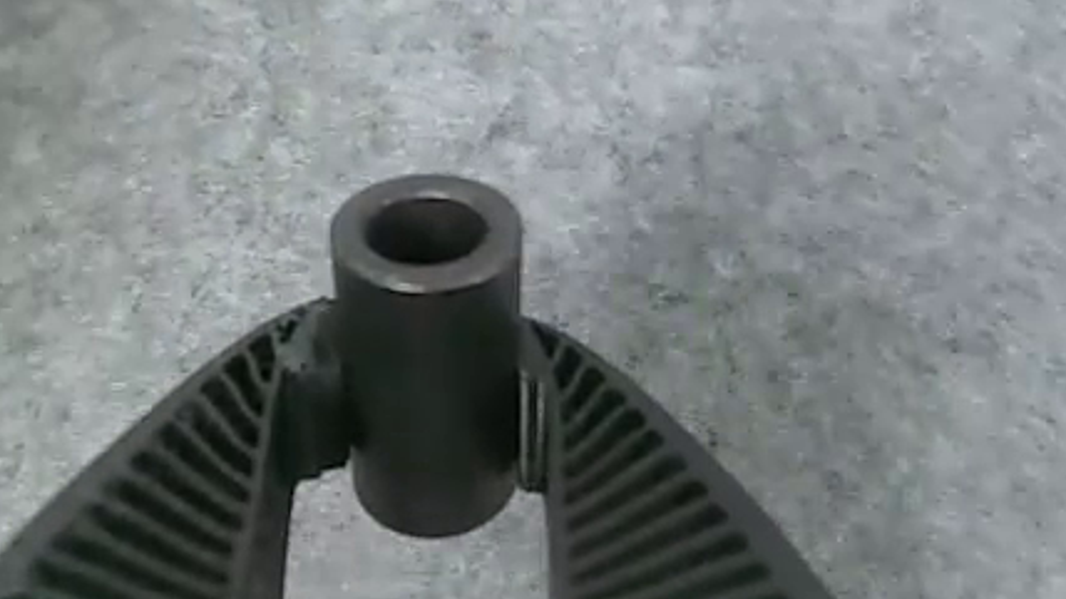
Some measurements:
[request] At what distance from the camera does the black sleeve at (426,326) appear? Measure in centimeters. Leave out the unit.
[reply] 11.1
[request] how long is the black sleeve at (426,326) actually, not in the image
Measure in centimeters. Leave out the unit.
[reply] 4.2
[request] How wide is the black sleeve at (426,326) from the gripper's point of view? Measure in centimeters. Leave out the unit.
[reply] 1.9
